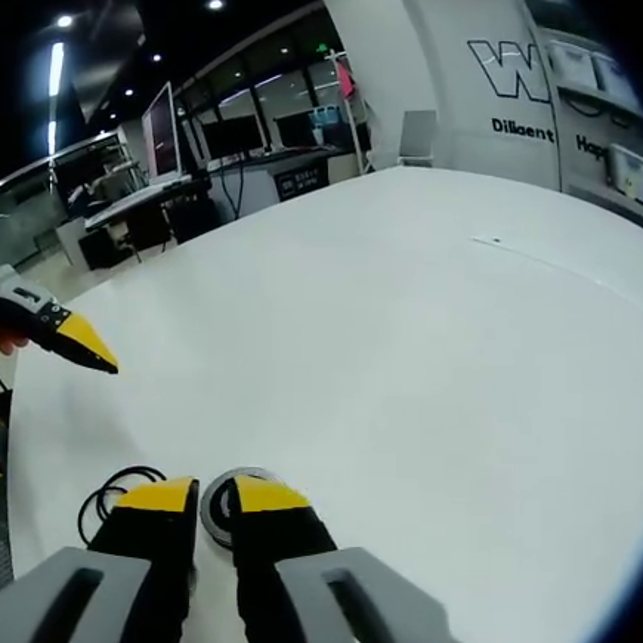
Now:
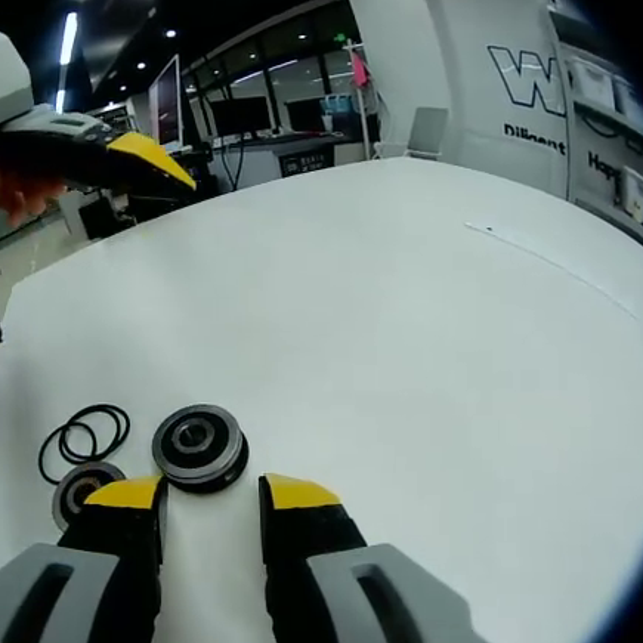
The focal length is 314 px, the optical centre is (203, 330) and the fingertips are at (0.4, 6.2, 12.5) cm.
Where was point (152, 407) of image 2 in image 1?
[180, 460]
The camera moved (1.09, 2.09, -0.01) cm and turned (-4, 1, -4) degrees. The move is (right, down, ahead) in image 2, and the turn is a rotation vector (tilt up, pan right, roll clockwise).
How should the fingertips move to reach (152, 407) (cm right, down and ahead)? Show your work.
In image 1: (180, 460)
Lens distortion: too large to triangulate
Depth: about 18.2 cm
Right of the camera = (x - centre x) * depth / focal length = (152 - 203) * 18.2 / 314 = -3.0 cm
Down from the camera = (y - centre y) * depth / focal length = (407 - 330) * 18.2 / 314 = 4.5 cm
Offset = (right, down, depth) - fingertips = (-3.0, 4.5, 18.2) - (0.4, 6.2, 12.5) = (-3.4, -1.7, 5.7) cm
Between the fingers? no
